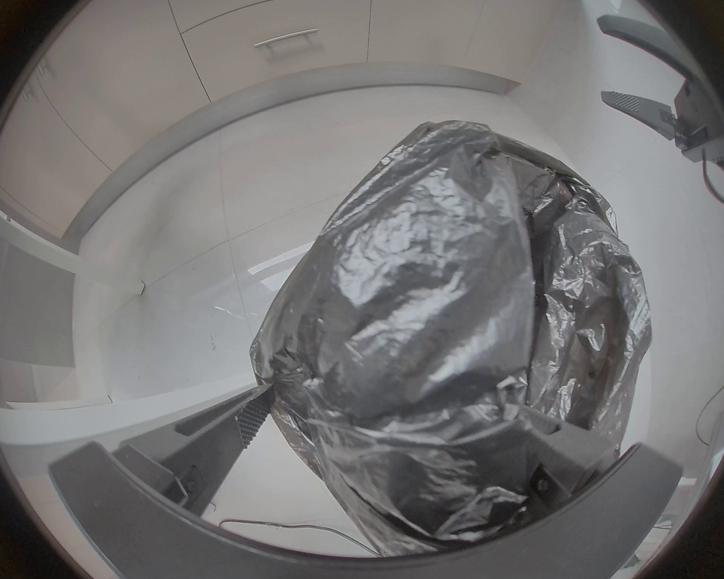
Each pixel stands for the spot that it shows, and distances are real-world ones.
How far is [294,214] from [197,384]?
0.368 m

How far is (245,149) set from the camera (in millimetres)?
409

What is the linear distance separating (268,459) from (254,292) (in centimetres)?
28.8

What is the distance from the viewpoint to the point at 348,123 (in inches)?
17.27

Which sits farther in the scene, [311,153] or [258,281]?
[311,153]

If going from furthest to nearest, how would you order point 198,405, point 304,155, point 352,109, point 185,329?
point 352,109, point 304,155, point 185,329, point 198,405

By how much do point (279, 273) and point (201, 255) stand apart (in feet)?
0.617

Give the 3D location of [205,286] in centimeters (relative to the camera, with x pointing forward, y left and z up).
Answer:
(31.8, 29.8, 0.7)

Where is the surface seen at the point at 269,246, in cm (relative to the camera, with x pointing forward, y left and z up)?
(34.2, 17.1, 7.9)

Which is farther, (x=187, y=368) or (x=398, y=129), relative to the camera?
(x=398, y=129)

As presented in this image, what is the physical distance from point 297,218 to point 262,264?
0.109 m

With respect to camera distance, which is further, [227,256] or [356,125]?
[356,125]

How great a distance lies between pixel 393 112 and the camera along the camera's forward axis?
1.519 feet

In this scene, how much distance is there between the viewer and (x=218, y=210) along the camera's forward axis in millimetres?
359

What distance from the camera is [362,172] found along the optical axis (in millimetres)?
392

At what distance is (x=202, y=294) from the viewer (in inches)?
12.36

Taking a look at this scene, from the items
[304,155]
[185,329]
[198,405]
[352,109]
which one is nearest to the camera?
[198,405]

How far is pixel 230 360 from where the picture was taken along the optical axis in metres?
0.288

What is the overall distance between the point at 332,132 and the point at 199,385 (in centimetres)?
63.6

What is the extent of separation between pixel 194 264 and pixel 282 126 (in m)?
0.432

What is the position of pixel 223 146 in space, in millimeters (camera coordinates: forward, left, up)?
(414, 393, 405)

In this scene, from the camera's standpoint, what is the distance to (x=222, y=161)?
15.70 inches

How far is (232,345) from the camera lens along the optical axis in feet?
0.967
